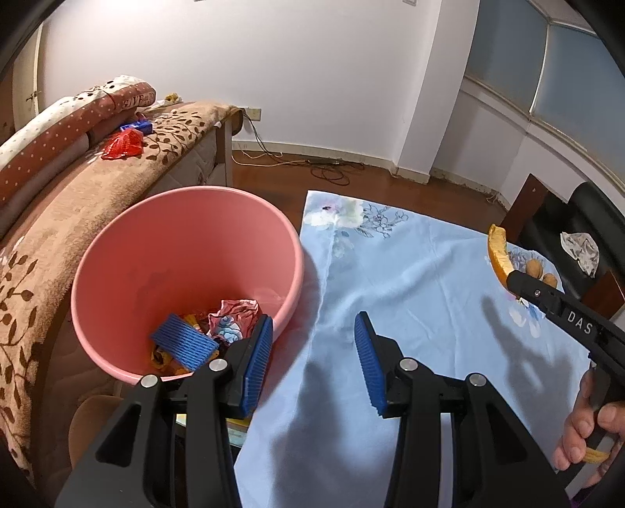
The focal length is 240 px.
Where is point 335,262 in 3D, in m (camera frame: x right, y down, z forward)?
(0.022, 0.005, 0.242)

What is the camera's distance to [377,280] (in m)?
0.245

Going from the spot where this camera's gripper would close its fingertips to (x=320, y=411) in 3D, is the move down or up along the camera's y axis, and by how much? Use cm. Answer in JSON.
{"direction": "down", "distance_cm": 7.5}

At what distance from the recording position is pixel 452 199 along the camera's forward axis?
1.623 m

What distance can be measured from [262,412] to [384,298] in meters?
0.154

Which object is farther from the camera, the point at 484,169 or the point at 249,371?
the point at 484,169

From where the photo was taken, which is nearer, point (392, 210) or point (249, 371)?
point (249, 371)

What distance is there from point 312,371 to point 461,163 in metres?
2.223

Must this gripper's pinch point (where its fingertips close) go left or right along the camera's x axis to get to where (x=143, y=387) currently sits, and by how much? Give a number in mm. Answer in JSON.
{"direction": "left", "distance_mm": 58}

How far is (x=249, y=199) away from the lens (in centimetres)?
25.1

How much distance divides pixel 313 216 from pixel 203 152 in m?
0.526

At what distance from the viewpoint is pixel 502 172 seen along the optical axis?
5.600ft

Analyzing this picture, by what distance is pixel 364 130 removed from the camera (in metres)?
1.497

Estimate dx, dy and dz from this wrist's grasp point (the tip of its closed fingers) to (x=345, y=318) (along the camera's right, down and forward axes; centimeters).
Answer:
(2.8, 1.7, 7.1)

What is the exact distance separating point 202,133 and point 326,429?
0.697 m

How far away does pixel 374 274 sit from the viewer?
0.819 feet

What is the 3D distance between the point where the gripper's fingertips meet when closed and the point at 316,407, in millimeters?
74

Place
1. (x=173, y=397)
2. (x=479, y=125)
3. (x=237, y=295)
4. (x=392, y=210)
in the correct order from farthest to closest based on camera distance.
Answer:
(x=479, y=125), (x=237, y=295), (x=392, y=210), (x=173, y=397)

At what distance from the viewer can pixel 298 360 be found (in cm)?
16.6

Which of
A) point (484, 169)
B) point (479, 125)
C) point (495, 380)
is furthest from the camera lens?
point (484, 169)

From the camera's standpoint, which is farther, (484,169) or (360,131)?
(484,169)

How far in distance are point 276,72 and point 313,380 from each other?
166.0 centimetres

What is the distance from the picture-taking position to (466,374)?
179 millimetres

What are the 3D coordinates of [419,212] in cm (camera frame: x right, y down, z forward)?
(66.1, -27.9, 137.3)

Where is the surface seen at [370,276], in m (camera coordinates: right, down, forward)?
(0.060, 0.020, 0.247)

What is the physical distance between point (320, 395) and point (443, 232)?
283 millimetres

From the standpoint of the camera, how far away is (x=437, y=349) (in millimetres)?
197
